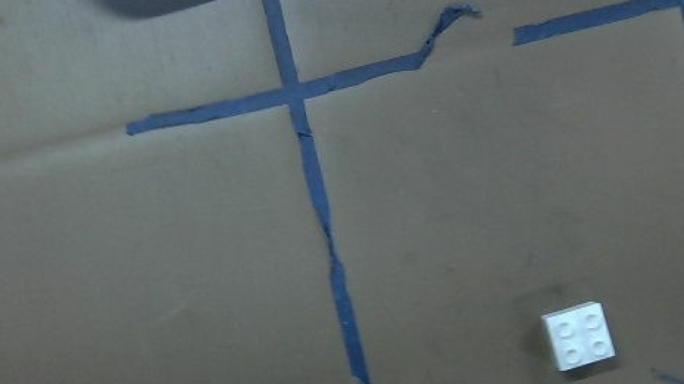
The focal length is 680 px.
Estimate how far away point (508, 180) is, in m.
0.406
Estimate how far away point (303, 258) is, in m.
0.409
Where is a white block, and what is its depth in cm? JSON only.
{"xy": [578, 336], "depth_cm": 38.8}
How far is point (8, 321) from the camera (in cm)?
41.3
